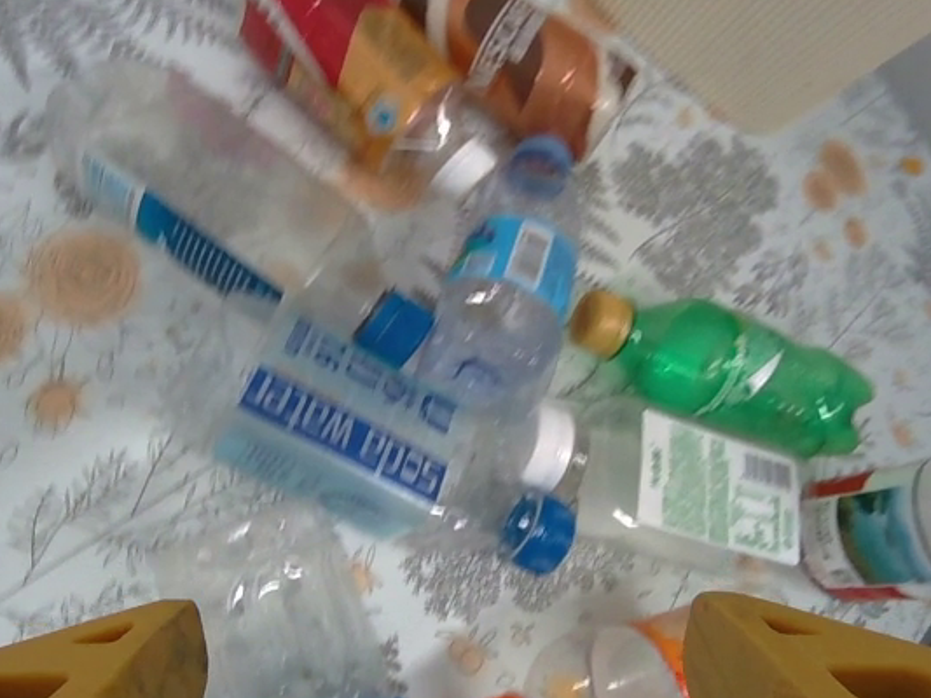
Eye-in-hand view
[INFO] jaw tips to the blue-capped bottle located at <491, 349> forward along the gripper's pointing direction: 17.3 cm
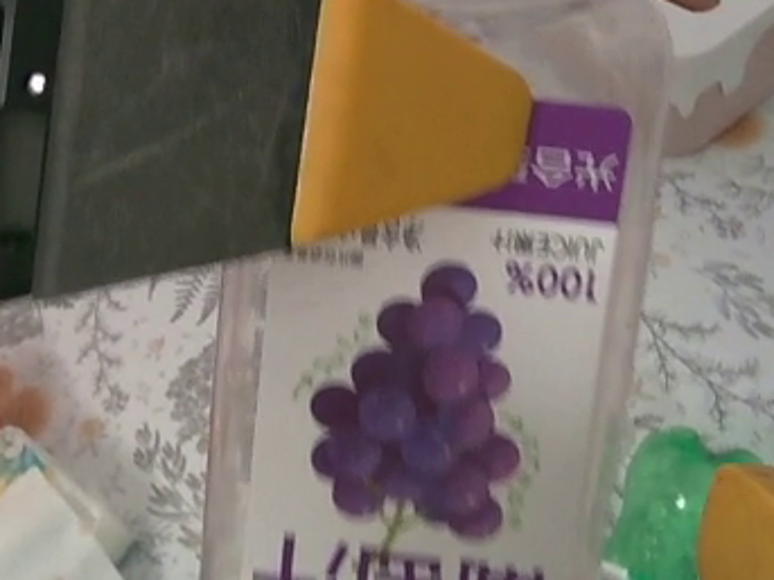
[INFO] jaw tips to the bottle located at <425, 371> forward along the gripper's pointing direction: 4.3 cm
